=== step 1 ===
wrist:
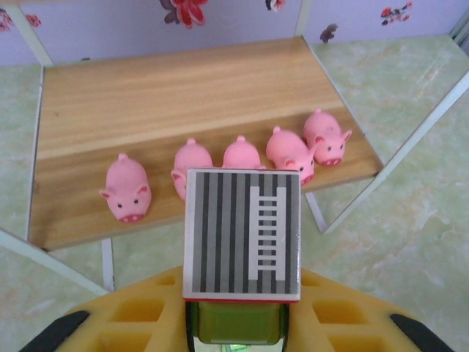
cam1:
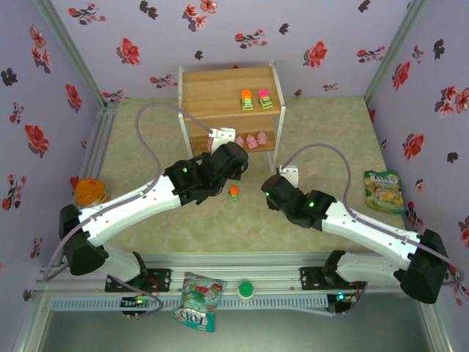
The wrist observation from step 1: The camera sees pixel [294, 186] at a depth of 2.6 inches.
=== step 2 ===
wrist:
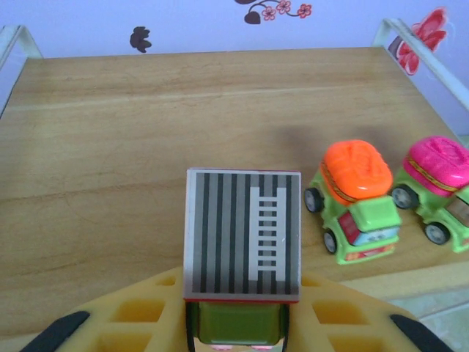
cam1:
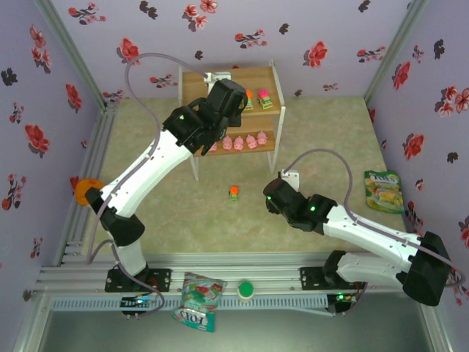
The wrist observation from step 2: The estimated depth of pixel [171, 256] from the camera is 5.2 inches.
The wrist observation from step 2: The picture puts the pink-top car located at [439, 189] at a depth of 5.3 inches.
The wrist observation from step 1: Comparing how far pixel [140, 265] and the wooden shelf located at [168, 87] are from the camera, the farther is pixel [140, 265].
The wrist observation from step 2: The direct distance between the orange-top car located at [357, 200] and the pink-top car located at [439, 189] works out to 1.8 inches.
